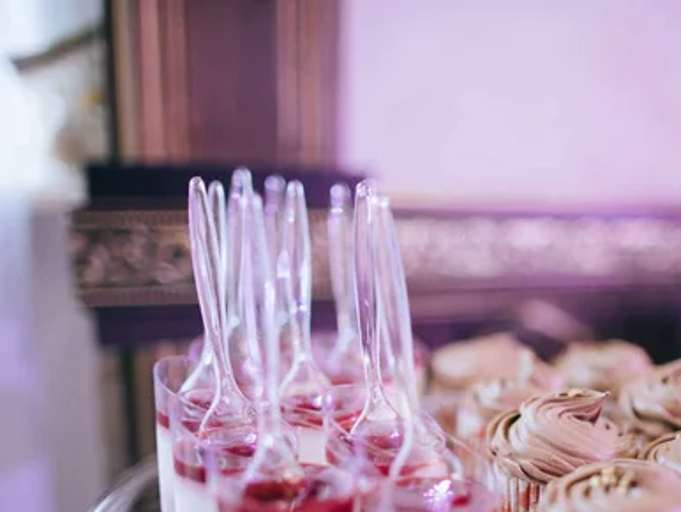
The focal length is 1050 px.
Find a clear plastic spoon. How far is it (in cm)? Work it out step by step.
Pixel: (269, 357)
Edge pixels: (254, 195), (279, 477)
Size in the image = √((279 - 254)² + (477 - 195)²) = 283 px
Real size ≈ 9.2 cm
Distance from the camera = focal length × real size / size in the image = 1050 × 9.2 / 283 = 34.1 cm
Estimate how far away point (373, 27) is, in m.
0.672
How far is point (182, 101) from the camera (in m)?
0.604
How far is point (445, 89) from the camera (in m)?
0.707
